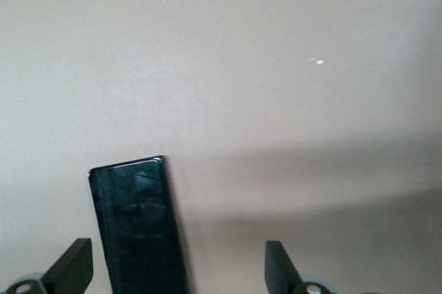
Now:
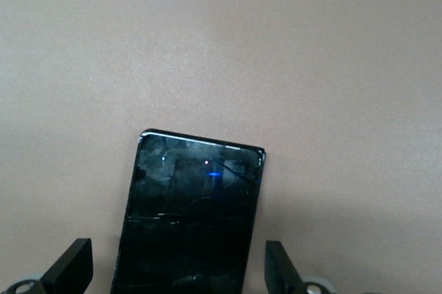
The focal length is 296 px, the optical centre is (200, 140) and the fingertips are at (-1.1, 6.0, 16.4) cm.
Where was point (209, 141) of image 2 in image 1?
[125, 163]
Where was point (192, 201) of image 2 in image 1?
[130, 202]
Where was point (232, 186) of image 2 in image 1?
[149, 186]
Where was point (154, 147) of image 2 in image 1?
[97, 179]
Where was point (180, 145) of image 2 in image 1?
[110, 172]
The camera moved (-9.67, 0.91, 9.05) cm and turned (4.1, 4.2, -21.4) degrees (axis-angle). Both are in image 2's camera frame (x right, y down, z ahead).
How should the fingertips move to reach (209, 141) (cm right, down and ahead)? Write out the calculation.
In image 1: (125, 163)
Lens distortion: small
With the camera's turn undone = (125, 163) rotated by (-4.1, -4.2, 21.4) degrees = (94, 151)
Disparity in x = 94 - 209 = -115 px
Pixels from centre = 94 - 200 = -106 px
Depth = (focal length * move right - pixels from centre * move ahead) / disparity = (296 * (-9.67) - (-106) * 9.05) / (-115) = (-2862.32 - (-959.3)) / (-115) = -1903.02 / (-115) = 16.5 cm
Right of the camera = (x - centre x) * depth / focal length = (209 - 200) * 16.5 / 296 = 0.5 cm
Down from the camera = (y - centre y) * depth / focal length = (141 - 140) * 16.5 / 296 = 0.1 cm
From the fingertips = (right, down, depth) - fingertips = (0.5, 0.1, 16.5) - (-1.1, 6.0, 16.4) = (1.6, -5.9, 0.1) cm
If I closed now, would that point be between the fingertips? no
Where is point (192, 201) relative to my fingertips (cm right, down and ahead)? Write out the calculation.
In image 1: (130, 202)
Lens distortion: small
With the camera's turn undone = (130, 202) rotated by (-4.1, -4.2, 21.4) degrees = (83, 190)
Disparity in x = 83 - 192 = -109 px
Pixels from centre = 83 - 200 = -117 px
Depth = (focal length * move right - pixels from centre * move ahead) / disparity = (296 * (-9.67) - (-117) * 9.05) / (-109) = (-2862.32 - (-1058.85)) / (-109) = -1803.47 / (-109) = 16.5 cm
Right of the camera = (x - centre x) * depth / focal length = (192 - 200) * 16.5 / 296 = -0.4 cm
Down from the camera = (y - centre y) * depth / focal length = (201 - 140) * 16.5 / 296 = 3.4 cm
From the fingertips = (right, down, depth) - fingertips = (-0.4, 3.4, 16.5) - (-1.1, 6.0, 16.4) = (0.7, -2.6, 0.1) cm
If I closed now, would that point be between the fingertips? no
